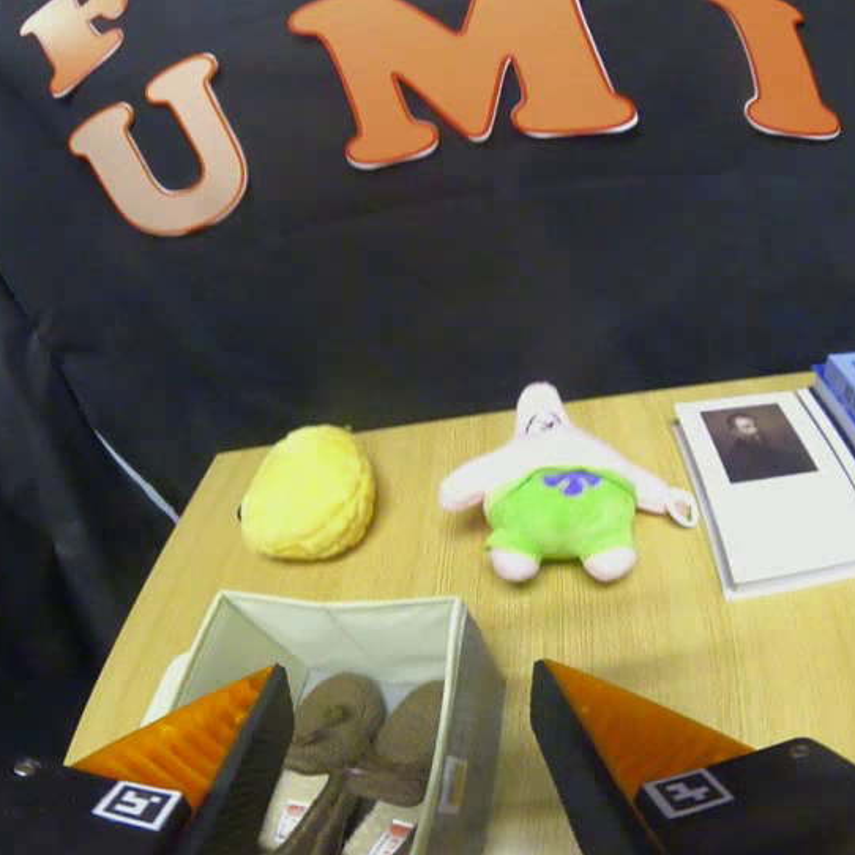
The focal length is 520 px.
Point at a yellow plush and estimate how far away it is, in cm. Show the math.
Location: (309, 492)
Endpoints: (243, 493), (376, 493)
Size in pixels = 376 - 243 = 133 px
Actual size ≈ 14.3 cm
Distance from the camera = focal length × actual size / size in pixels = 520 × 14.3 / 133 = 55.9 cm
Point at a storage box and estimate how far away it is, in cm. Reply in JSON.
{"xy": [456, 756], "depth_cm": 23.5}
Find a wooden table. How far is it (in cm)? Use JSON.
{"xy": [803, 661], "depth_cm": 30.8}
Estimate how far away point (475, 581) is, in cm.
49.3
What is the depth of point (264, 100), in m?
0.474
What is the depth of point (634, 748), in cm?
8.8
